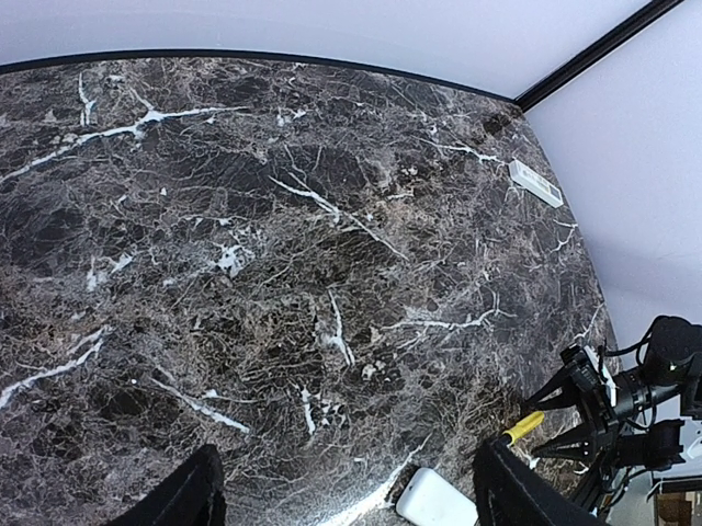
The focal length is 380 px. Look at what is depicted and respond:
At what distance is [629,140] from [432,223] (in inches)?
22.29

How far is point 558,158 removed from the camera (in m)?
0.76

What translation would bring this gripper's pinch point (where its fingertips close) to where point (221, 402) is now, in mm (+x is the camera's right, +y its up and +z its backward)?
(-95, -53, -175)

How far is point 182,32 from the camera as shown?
34.1 cm

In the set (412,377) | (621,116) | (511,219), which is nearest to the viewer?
(412,377)

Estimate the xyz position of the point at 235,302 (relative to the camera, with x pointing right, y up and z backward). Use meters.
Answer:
(-0.087, -0.032, -0.299)

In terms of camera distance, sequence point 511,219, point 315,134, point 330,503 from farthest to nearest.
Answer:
point 511,219, point 315,134, point 330,503

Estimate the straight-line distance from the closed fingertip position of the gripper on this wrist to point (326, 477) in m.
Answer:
0.23

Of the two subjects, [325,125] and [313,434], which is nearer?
[313,434]

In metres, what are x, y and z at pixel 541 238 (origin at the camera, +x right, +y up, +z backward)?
(0.337, 0.044, -0.575)

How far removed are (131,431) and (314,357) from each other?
0.537ft

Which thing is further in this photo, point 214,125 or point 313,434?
point 214,125

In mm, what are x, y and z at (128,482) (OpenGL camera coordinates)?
(-154, -159, -211)

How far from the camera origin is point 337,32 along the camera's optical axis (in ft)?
1.42

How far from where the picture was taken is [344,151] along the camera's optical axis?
414mm

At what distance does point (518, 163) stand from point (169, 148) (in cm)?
54.0

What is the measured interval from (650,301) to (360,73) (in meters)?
0.73

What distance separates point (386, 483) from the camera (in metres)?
0.31

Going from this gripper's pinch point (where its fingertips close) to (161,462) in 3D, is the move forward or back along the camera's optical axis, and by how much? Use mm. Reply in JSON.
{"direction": "forward", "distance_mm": 136}

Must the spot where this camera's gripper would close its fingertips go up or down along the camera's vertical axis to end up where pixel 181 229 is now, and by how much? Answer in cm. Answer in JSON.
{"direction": "up", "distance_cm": 8.3}

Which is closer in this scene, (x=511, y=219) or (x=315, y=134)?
(x=315, y=134)

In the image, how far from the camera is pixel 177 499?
0.209 feet

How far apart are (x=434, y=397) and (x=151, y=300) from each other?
0.28 metres

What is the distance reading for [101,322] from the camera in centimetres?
24.1

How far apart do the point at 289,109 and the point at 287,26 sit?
0.12 meters

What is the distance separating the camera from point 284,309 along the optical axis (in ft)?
1.05

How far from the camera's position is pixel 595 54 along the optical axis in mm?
599
